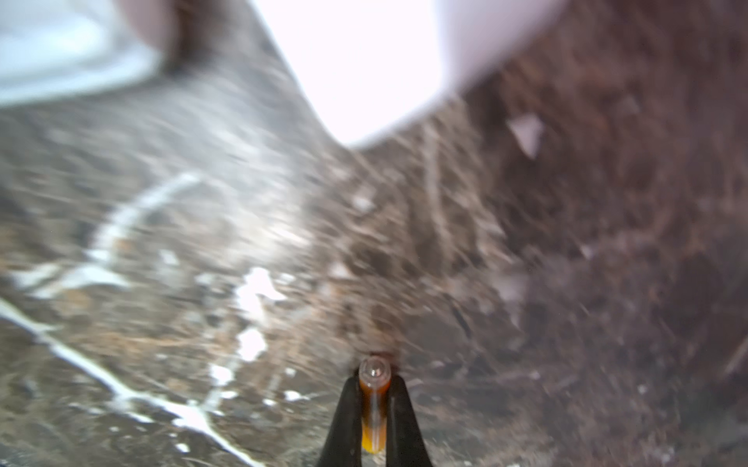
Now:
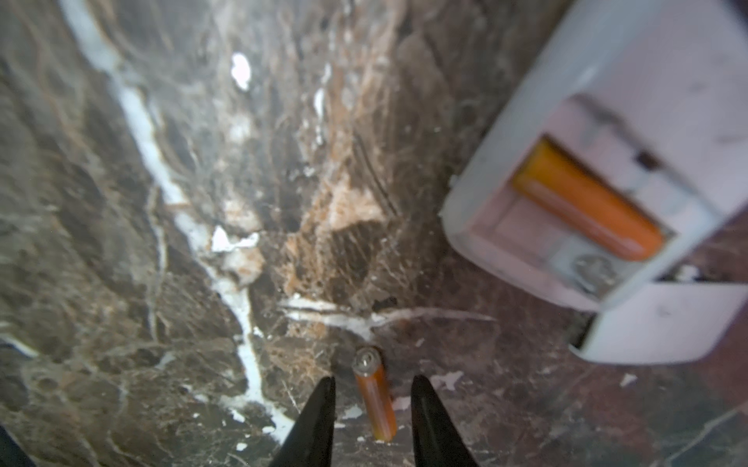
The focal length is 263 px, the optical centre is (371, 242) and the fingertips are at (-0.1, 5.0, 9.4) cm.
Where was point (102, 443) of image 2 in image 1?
out of view
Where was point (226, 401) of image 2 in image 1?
[115, 407]
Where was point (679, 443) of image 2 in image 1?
out of view
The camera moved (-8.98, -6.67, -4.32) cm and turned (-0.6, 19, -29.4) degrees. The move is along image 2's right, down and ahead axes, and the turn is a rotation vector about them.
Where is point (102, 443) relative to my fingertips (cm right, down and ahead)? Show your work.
Match in image 1: out of view, so can't triangulate
Depth by eye ≈ 11.5 cm
Right of the camera ≈ -11.9 cm
Down from the camera ≈ 8.3 cm
From the fingertips = (right, down, depth) − fingertips = (-11.9, 8.3, 11.5) − (-0.1, 5.0, 9.4) = (-11.8, 3.3, 2.1) cm
Is that point where the fingertips would close? no
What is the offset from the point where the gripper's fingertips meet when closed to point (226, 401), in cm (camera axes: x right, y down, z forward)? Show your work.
Match in image 1: (115, 407)
Lens distortion: small
Corrected for the turn = (115, 407) rotated by (0.6, -19, 29.4) degrees = (-251, 237)
Parallax in x = -251 − 226 = -477 px
Pixels from centre = -251 − 371 = -622 px
Depth = (focal length × move right − pixels from centre × move ahead) ÷ parallax = (263 × (-8.98) − (-622) × (-4.32)) ÷ (-477) = (-2361.74 − 2687.04) ÷ (-477) = -5048.78 ÷ (-477) = 10.6 cm
Right of the camera ≈ -5.9 cm
Down from the camera ≈ 6.0 cm
From the fingertips = (right, down, depth) − fingertips = (-5.9, 6.0, 10.6) − (-0.1, 5.0, 9.4) = (-5.8, 1.0, 1.2) cm
Is that point where the fingertips would close? no
